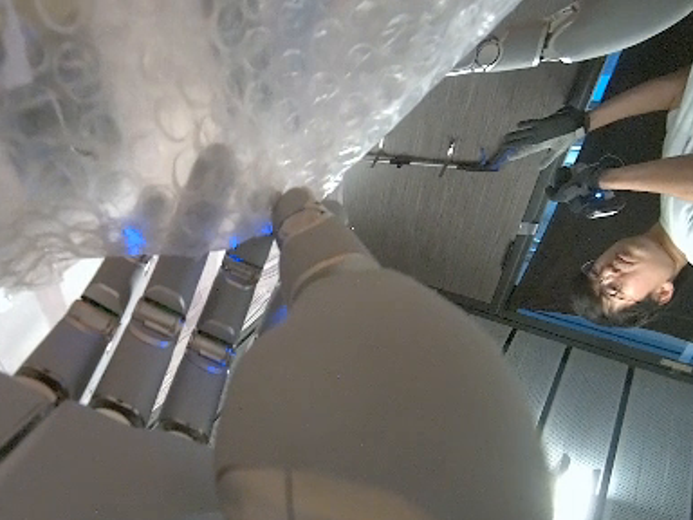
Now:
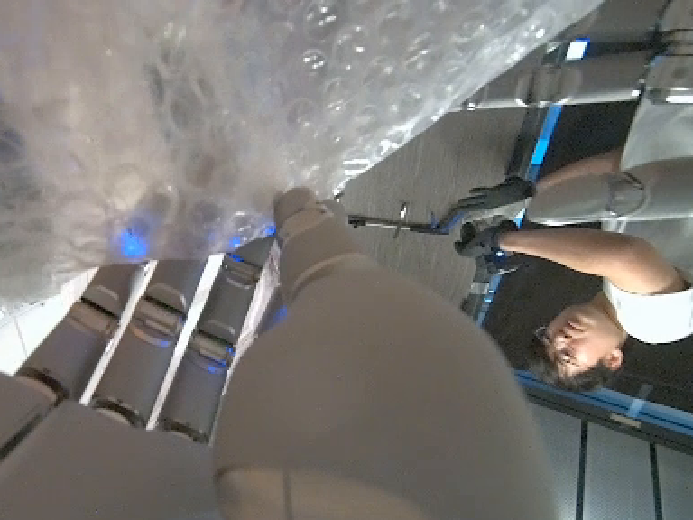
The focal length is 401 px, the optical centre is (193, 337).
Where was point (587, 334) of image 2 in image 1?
[638, 267]
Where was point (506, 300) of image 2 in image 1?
[556, 240]
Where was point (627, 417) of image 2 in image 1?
[679, 363]
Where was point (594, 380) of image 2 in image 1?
[640, 314]
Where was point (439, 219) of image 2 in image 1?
[489, 155]
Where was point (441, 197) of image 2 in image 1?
[492, 131]
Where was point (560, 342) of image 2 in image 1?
[607, 276]
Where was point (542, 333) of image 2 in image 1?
[588, 268]
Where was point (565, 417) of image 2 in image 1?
[612, 363]
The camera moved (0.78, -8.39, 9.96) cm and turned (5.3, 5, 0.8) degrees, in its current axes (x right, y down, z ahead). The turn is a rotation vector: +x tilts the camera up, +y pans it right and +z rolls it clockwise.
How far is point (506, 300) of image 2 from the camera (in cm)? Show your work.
In image 1: (556, 240)
Lens distortion: small, but non-square pixels can throw off triangulation
Depth by eye ≈ 167.1 cm
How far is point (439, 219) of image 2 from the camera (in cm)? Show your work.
In image 1: (489, 155)
Lens distortion: small, but non-square pixels can throw off triangulation
Depth by eye ≈ 172.1 cm
